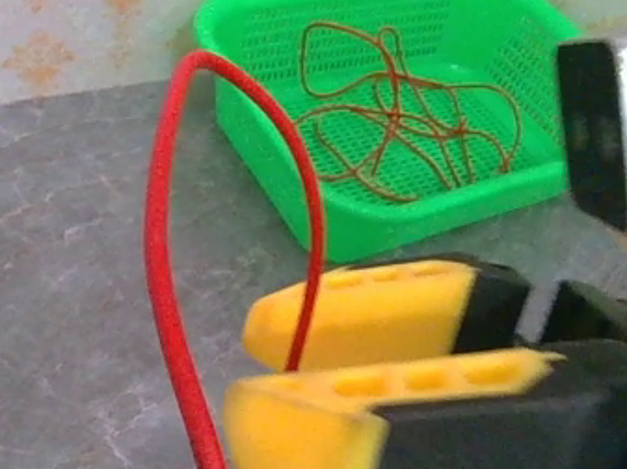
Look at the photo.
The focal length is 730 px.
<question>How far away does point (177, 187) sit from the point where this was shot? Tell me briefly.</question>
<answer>The scene depth at point (177, 187) is 592 mm.</answer>
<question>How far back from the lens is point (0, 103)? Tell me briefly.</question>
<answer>The range from the camera to point (0, 103) is 601 mm.</answer>
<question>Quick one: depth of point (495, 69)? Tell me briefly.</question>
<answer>The depth of point (495, 69) is 794 mm.</answer>
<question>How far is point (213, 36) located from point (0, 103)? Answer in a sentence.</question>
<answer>A straight line from point (213, 36) to point (0, 103) would be 188 mm long.</answer>
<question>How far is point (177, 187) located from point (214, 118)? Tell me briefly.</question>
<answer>The distance from point (177, 187) to point (214, 118) is 95 mm.</answer>
